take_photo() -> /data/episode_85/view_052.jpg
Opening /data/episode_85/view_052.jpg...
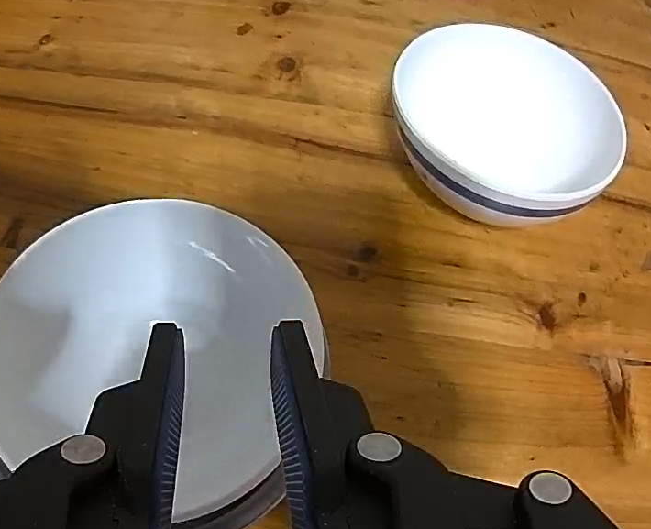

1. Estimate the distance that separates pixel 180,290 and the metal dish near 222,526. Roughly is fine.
0.08 m
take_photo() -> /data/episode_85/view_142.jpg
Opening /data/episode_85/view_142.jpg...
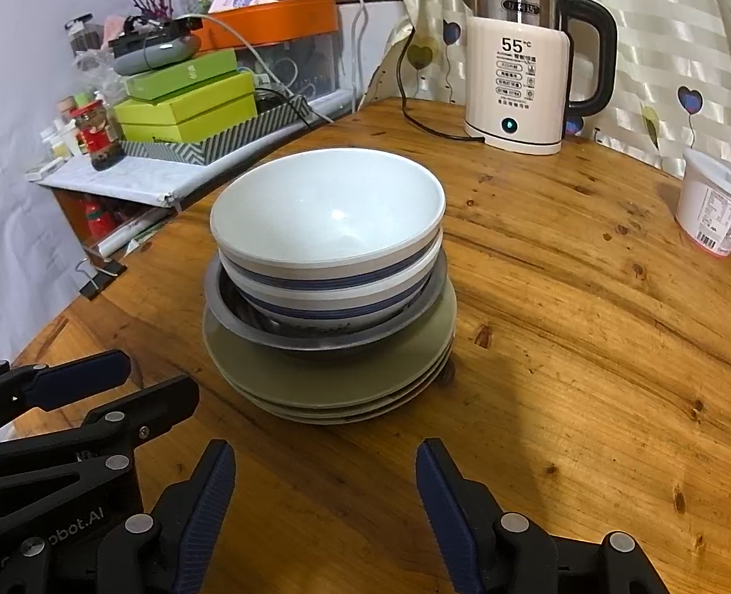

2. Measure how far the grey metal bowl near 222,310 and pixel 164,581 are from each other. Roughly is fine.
0.14 m
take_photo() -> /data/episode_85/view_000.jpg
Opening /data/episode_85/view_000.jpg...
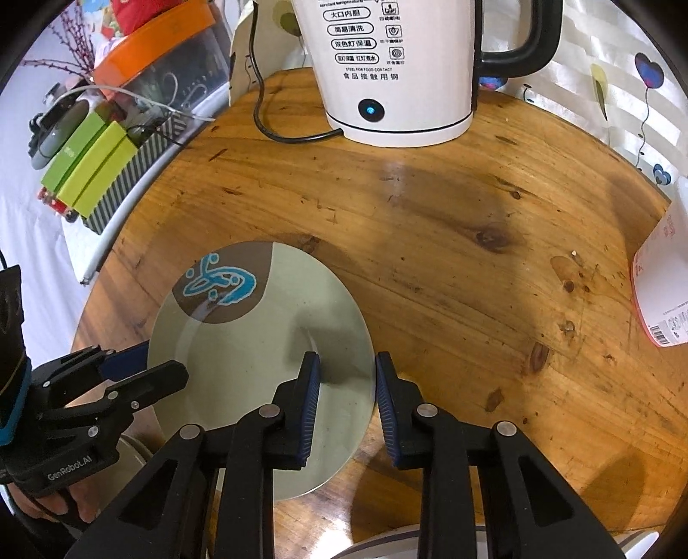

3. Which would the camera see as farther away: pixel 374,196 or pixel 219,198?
pixel 219,198
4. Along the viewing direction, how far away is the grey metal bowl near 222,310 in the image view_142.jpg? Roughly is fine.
0.18 m
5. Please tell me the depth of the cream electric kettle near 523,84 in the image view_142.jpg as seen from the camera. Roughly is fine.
0.40 m
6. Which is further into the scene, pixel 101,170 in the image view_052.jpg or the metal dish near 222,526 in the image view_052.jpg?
pixel 101,170 in the image view_052.jpg
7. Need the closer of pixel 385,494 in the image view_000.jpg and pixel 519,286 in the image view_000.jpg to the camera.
pixel 385,494 in the image view_000.jpg
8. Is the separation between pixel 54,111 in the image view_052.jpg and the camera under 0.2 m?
no
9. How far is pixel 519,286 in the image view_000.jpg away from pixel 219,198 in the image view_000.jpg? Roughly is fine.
0.25 m
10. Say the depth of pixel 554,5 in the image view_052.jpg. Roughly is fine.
0.39 m
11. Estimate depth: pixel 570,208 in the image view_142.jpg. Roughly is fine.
0.36 m
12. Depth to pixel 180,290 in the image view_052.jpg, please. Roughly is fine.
0.17 m
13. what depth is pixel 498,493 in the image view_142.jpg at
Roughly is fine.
0.17 m
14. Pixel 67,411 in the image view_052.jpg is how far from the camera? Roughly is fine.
0.16 m
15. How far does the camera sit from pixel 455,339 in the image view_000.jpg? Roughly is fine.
0.13 m
